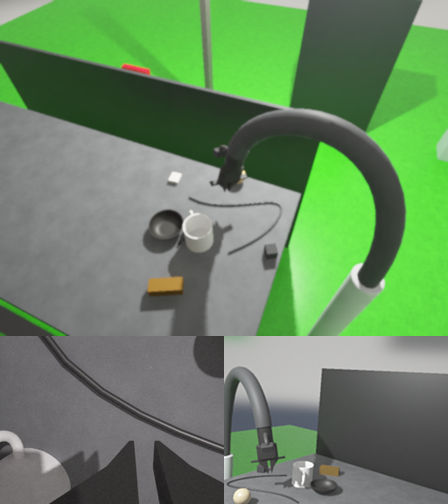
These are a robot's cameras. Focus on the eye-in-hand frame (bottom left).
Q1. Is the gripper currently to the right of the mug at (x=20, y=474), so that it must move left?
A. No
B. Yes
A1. B

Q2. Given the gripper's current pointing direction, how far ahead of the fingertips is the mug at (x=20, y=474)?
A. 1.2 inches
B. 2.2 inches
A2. B

